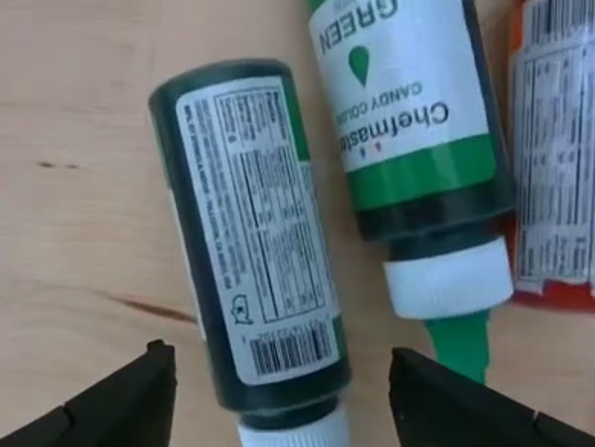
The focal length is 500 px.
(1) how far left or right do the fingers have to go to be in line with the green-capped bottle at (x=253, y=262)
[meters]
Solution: 0.006 meters left.
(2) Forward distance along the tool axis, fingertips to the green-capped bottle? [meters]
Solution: Around 0.008 meters.
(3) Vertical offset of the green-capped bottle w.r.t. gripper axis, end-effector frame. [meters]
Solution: 0.022 meters up.
